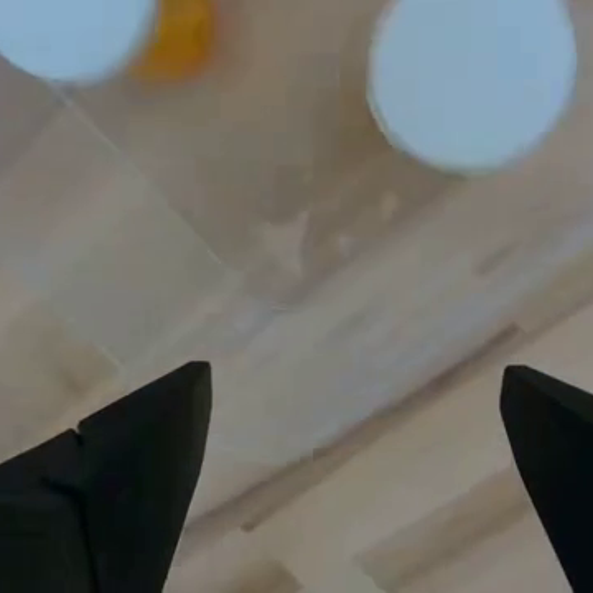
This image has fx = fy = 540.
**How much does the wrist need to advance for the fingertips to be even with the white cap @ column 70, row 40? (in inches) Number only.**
1.3

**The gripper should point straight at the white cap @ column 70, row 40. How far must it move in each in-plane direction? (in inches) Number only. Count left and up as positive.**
2.6, 2.7

